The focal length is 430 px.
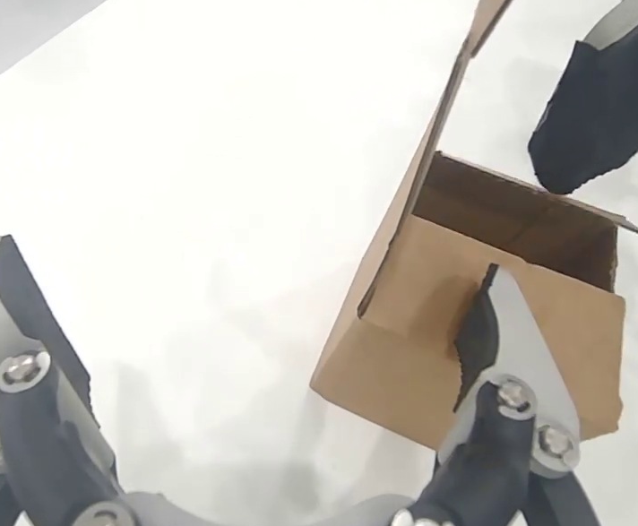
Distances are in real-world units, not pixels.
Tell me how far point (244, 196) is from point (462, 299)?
15.3 cm

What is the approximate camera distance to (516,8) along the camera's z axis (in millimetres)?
424

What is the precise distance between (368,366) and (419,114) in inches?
8.79

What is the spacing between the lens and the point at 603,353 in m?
0.12

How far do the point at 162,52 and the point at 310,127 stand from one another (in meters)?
0.13

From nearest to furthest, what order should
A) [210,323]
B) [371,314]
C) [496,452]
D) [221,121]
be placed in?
1. [496,452]
2. [371,314]
3. [210,323]
4. [221,121]

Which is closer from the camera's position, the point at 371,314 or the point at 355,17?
the point at 371,314

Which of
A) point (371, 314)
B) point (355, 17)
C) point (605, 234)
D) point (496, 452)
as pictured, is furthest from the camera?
point (355, 17)

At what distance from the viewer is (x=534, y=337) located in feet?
0.32

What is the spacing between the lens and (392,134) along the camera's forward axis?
0.975 ft

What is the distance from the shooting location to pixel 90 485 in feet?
0.21

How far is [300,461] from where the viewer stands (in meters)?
0.18

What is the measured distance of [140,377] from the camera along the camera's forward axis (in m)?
0.18

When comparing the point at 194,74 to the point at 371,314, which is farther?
the point at 194,74

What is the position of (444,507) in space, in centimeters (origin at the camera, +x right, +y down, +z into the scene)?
(1.8, 3.6, 6.5)

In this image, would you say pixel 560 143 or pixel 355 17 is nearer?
pixel 560 143

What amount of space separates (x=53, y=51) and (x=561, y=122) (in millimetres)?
332

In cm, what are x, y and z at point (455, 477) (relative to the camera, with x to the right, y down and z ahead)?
(2.1, 3.3, 6.9)

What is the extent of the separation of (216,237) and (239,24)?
21.3cm

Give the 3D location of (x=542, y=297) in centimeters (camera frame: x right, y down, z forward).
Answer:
(6.3, 1.0, 12.7)

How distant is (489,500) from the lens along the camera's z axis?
0.223ft

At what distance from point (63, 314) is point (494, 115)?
0.31 m

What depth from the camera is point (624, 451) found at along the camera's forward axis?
0.21 meters
